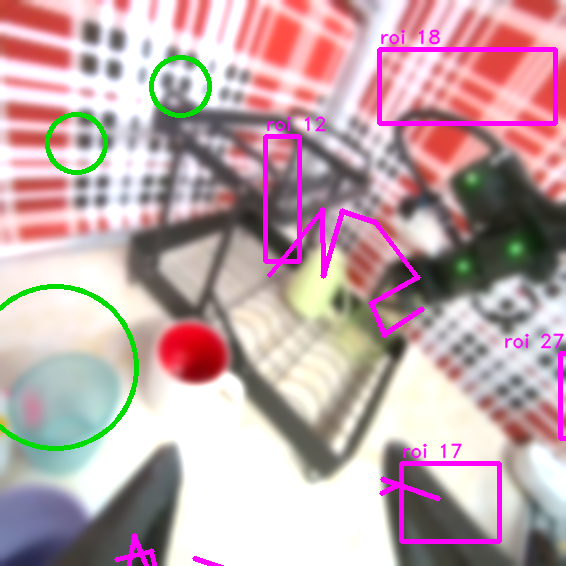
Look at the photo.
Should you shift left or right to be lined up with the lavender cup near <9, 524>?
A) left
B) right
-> A) left
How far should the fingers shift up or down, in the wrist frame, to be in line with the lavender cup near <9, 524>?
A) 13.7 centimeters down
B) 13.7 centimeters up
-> A) 13.7 centimeters down
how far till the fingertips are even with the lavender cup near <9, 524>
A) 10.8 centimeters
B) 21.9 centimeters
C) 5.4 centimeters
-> C) 5.4 centimeters
